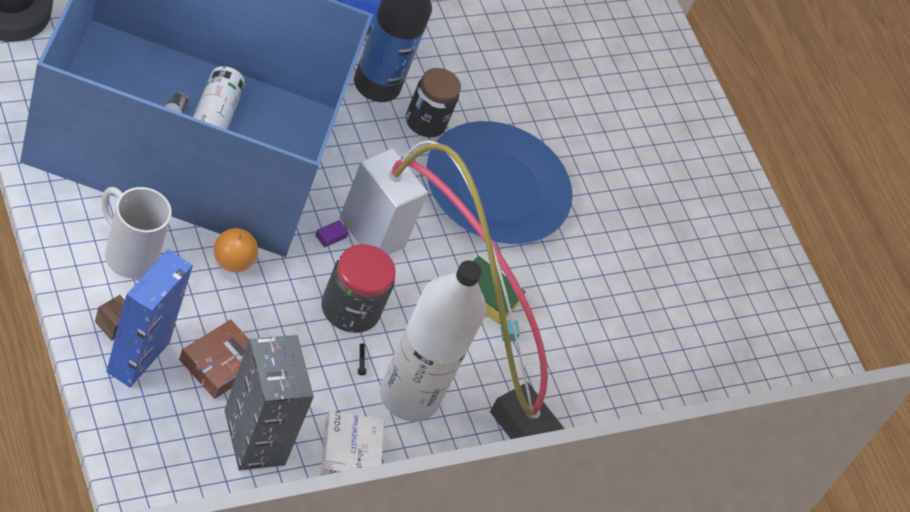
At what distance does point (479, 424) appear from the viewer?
2.952 meters

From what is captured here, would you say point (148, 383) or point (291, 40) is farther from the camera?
point (291, 40)

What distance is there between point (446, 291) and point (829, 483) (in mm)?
908

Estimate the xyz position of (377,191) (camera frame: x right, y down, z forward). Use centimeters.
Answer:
(-11.0, -9.1, 297.9)

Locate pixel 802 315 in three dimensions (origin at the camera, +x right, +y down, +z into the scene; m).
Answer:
(0.531, 0.091, 3.225)

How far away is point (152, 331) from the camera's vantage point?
108.42 inches

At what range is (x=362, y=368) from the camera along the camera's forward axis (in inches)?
115.66

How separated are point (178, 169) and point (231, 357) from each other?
0.276m

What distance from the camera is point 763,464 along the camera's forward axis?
3156 millimetres

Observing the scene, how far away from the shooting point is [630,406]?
3.040 m

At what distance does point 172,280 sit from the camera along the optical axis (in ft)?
8.923

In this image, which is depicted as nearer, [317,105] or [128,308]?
[128,308]

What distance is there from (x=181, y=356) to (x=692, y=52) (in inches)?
42.85

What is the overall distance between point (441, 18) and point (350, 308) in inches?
25.53

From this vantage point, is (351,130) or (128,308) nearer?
(128,308)

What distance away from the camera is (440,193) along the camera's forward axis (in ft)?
10.348

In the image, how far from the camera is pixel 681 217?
10.733 feet

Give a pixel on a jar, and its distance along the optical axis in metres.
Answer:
(433, 102), 3.159 metres
